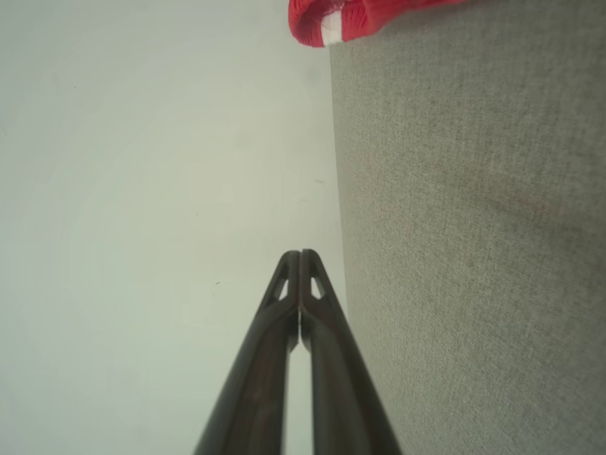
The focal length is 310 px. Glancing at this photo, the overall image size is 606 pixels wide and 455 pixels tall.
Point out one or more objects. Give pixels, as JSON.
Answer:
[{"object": "garment", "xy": [343, 18]}]

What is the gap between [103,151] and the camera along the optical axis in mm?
368

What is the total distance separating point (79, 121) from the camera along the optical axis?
1.151ft

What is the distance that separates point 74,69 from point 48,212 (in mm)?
177

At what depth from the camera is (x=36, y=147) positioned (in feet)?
1.162

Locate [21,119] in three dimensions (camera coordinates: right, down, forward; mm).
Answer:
(-317, -121, 343)

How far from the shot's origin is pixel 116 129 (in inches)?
14.34

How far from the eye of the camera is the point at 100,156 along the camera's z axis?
1.209 ft

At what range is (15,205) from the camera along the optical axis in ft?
1.254

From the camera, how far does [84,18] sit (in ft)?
1.071

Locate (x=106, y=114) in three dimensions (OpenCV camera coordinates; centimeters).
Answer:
(-22.5, -13.0, 35.5)

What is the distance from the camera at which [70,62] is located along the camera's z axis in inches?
13.05
